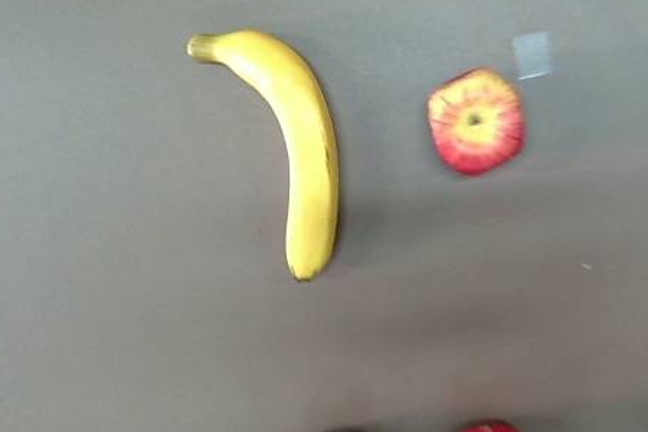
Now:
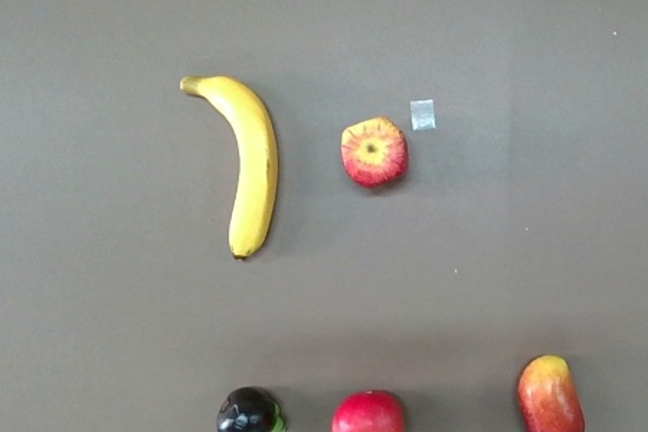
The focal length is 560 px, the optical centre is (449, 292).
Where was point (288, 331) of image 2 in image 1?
[374, 360]
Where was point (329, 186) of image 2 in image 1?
[408, 169]
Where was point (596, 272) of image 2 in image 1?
out of view
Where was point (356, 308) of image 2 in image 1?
[458, 324]
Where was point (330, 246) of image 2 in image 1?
[418, 250]
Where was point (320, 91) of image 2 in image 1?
[384, 35]
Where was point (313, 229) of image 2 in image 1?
[393, 229]
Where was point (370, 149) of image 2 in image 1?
[474, 120]
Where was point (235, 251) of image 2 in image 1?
[297, 272]
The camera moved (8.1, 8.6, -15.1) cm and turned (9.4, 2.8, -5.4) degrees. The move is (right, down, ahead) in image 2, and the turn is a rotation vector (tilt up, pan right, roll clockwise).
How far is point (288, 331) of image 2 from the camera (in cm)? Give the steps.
Same point in image 1: (374, 360)
Lens distortion: small
Corrected for the turn = (374, 360) rotated by (-9.4, -2.8, 5.4) degrees = (332, 448)
Disparity in y = 448 - 331 = 117 px
Pixels from centre = 448 - 292 = 156 px
Depth = (focal length · move down - pixels from centre · move ahead) / disparity = (560 · 8.6 - 156 · (-15.1)) / 117 = (4816 - (-2355.6)) / 117 = 7171.6 / 117 = 61.3 cm
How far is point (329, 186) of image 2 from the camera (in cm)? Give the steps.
Same point in image 1: (408, 169)
Lens distortion: small
Corrected for the turn = (408, 169) rotated by (-9.4, -2.8, 5.4) degrees = (389, 258)
Disparity in y = 258 - 186 = 72 px
Pixels from centre = 258 - 292 = -34 px
Depth = (focal length · move down - pixels from centre · move ahead) / disparity = (560 · 8.6 - (-34) · (-15.1)) / 72 = (4816 - 513.4) / 72 = 4302.6 / 72 = 59.8 cm
